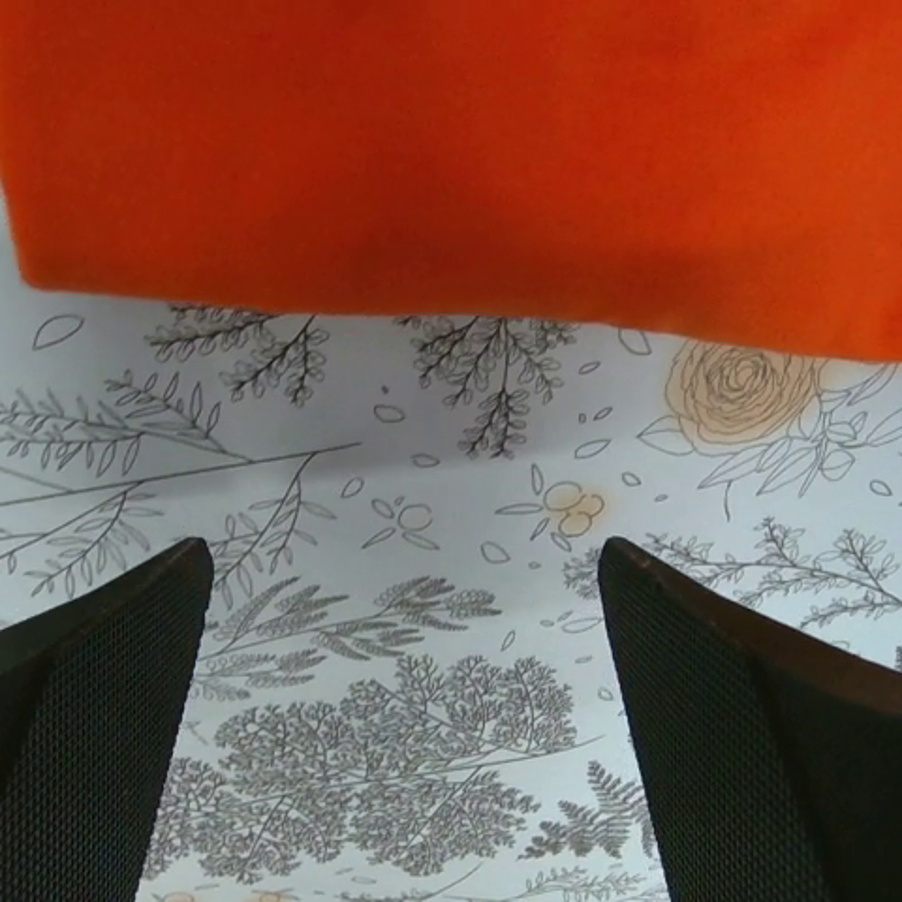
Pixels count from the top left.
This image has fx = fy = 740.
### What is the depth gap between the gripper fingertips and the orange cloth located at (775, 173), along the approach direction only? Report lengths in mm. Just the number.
48

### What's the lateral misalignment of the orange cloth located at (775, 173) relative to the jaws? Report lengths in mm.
70 to the right

